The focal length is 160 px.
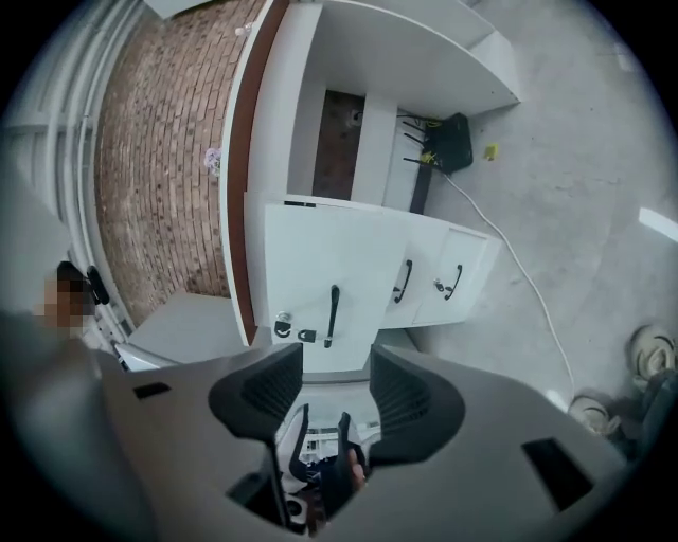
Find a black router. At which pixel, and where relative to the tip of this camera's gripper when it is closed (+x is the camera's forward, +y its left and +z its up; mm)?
(449,142), offset (405, -501, 607)

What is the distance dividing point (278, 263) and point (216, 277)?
98.3 centimetres

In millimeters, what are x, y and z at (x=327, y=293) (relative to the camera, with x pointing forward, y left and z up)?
(212, 13, -35)

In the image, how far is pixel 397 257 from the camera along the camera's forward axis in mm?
205

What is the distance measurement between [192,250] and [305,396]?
3.305 feet

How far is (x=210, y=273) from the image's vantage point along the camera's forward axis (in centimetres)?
86.1

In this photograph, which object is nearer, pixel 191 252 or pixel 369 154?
pixel 369 154

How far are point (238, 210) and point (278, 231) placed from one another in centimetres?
14.5

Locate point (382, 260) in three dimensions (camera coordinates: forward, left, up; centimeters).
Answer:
(20.4, -5.9, 0.9)

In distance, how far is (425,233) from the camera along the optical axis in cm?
32.6

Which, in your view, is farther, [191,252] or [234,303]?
[191,252]

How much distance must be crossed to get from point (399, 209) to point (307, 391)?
2.939ft

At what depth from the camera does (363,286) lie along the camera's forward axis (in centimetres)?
21.6

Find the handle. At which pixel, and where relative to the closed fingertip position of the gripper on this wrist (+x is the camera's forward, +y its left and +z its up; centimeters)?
(333, 313), offset (10.3, -0.1, -0.8)

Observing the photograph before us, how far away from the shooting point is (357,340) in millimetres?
259

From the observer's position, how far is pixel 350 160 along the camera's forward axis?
0.677m

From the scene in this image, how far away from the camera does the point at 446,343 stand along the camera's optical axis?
56.7cm

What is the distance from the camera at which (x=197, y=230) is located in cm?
74.0

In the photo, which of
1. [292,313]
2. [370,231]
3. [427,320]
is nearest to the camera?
[370,231]
